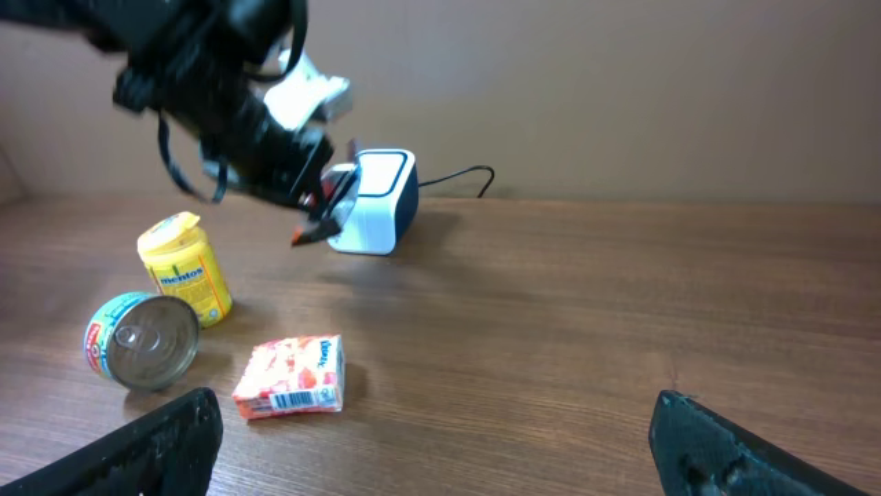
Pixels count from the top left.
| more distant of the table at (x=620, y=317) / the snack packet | The table |
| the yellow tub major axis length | 4 inches |
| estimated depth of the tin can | 13 inches |
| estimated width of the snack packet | 3 inches |
